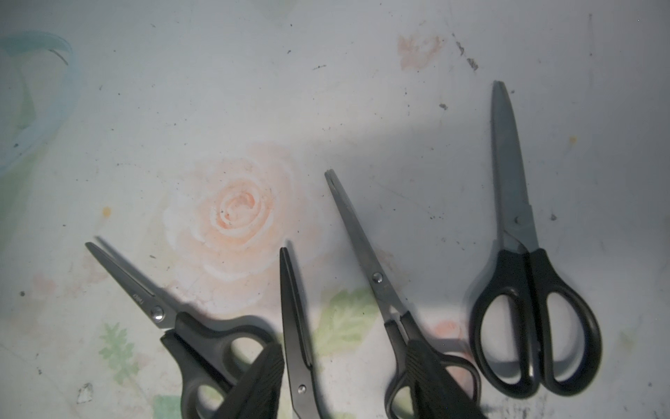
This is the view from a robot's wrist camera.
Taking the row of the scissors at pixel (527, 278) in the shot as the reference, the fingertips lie below it.
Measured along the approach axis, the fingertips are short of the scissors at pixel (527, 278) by 4.5 cm.
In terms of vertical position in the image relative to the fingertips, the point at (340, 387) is further down.
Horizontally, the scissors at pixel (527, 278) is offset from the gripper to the right.
